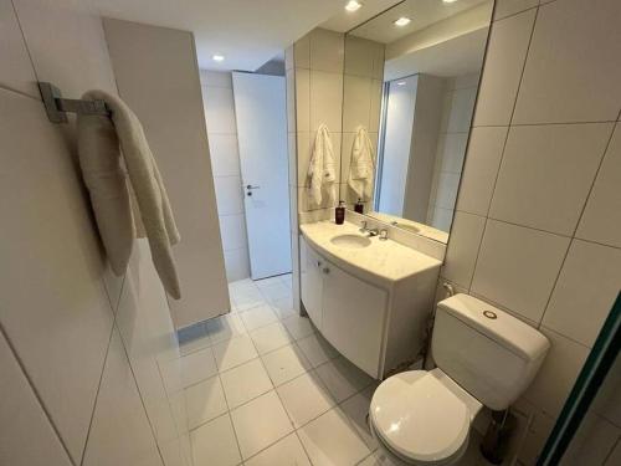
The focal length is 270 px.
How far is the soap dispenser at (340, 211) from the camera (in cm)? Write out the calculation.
Opposite edges: (340, 200), (339, 225)
Physical size ≈ 18.7 cm
Apparent size = √((340 - 339)² + (225 - 200)²) = 25 px
Distance from the camera = focal length × physical size / apparent size = 270 × 18.7 / 25 = 202.0 cm
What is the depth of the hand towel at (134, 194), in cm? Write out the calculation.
Opposite edges: (112, 94), (171, 297)
Physical size ≈ 38.7 cm
Apparent size = √((171 - 112)² + (297 - 94)²) = 211 px
Distance from the camera = focal length × physical size / apparent size = 270 × 38.7 / 211 = 49.5 cm
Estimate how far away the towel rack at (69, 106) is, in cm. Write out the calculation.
Opposite edges: (39, 93), (110, 117)
Physical size ≈ 11.9 cm
Apparent size = √((110 - 39)² + (117 - 93)²) = 75 px
Distance from the camera = focal length × physical size / apparent size = 270 × 11.9 / 75 = 42.8 cm
